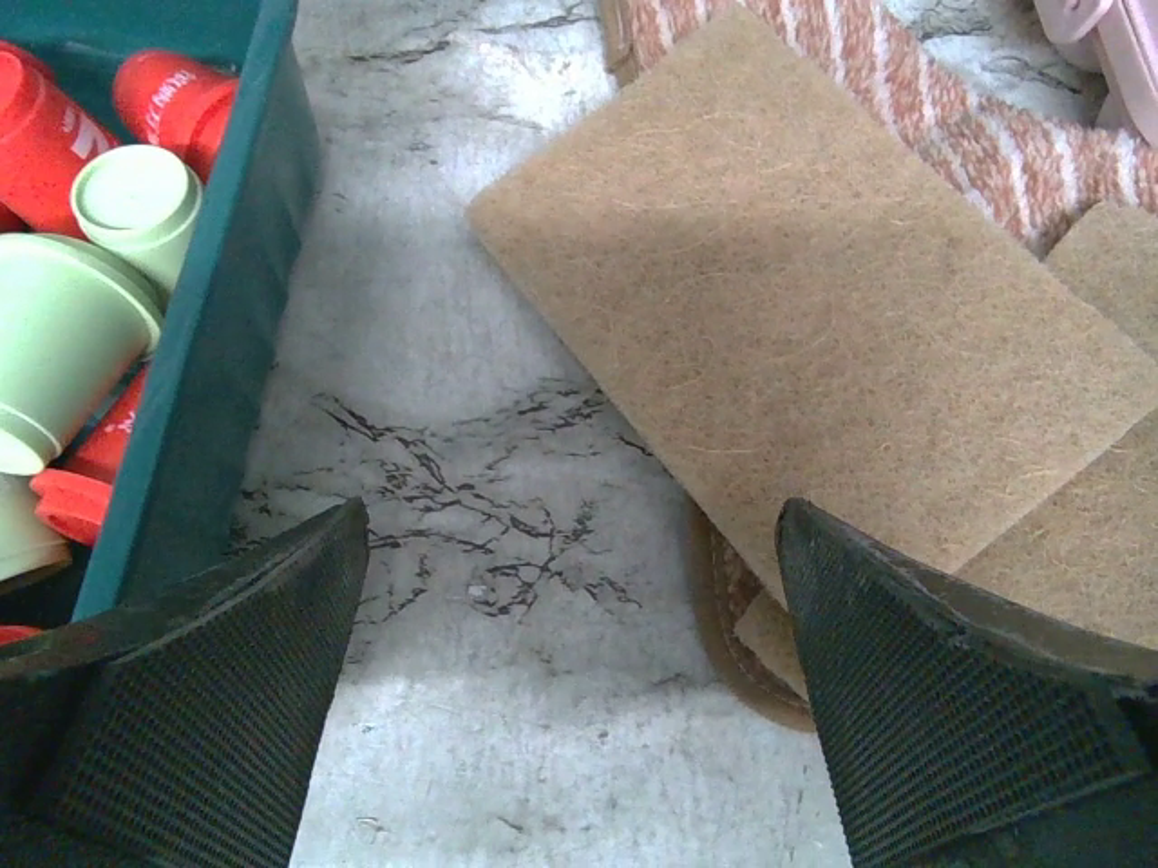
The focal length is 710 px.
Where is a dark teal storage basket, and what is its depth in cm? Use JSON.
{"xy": [167, 525], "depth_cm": 12.1}
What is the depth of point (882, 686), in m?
0.099
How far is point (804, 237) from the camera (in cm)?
17.7
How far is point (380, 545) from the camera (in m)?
0.178
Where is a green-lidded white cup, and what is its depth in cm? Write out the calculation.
Pixel: (134, 198)
Opposite edges: (112, 250), (182, 163)
Size in the image = √((182 − 112)² + (250 − 163)²) = 112 px
Actual size ≈ 2.4 cm
Distance = focal length × actual size ÷ size in the image = 710 × 2.4 ÷ 112 = 15.2 cm
